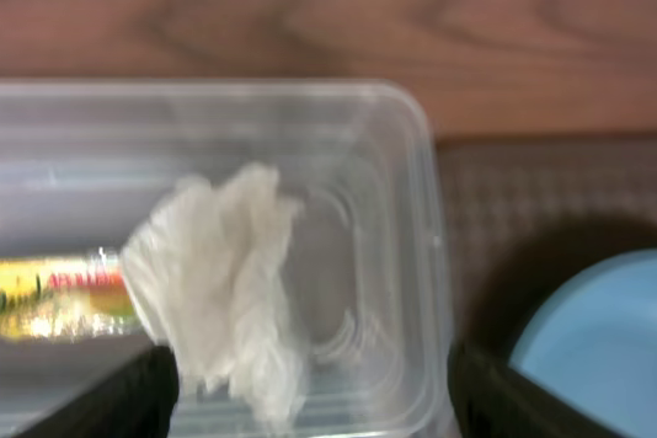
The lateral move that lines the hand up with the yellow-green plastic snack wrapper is 136 mm to the left.
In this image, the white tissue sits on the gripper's left.
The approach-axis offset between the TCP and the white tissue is 108 mm.
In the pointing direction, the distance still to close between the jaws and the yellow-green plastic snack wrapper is 101 mm.
